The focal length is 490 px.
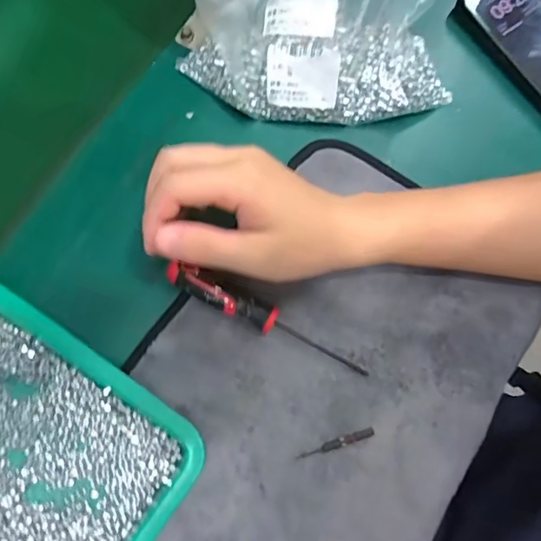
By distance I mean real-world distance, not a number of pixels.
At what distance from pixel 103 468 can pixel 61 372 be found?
0.220 feet

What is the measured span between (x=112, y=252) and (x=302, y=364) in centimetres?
14.8

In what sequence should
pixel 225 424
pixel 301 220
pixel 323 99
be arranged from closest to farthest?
pixel 301 220 → pixel 225 424 → pixel 323 99

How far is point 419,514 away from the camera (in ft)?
1.021

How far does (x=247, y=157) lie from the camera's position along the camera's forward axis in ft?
0.948

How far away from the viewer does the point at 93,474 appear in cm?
29.5

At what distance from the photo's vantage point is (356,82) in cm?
38.0

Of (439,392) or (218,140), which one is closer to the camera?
(439,392)

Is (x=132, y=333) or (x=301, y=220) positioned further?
(x=132, y=333)

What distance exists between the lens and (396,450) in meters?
0.320

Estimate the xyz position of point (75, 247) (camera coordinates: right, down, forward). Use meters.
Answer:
(-0.129, -0.014, 0.326)

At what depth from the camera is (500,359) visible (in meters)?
0.340

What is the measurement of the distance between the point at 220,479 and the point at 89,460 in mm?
83

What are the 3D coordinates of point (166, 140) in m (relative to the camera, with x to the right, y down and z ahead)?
(-0.078, -0.096, 0.382)

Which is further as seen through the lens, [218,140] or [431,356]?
[218,140]

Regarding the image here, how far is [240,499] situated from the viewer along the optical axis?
0.991 feet

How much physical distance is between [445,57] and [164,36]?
9.01 inches

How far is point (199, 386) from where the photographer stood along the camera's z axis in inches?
12.66

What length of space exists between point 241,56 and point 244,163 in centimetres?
14.0

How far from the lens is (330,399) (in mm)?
327

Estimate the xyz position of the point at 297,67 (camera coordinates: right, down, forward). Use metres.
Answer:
(0.019, -0.138, 0.356)

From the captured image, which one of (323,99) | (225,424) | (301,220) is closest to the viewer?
(301,220)

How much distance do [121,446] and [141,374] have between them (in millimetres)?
48
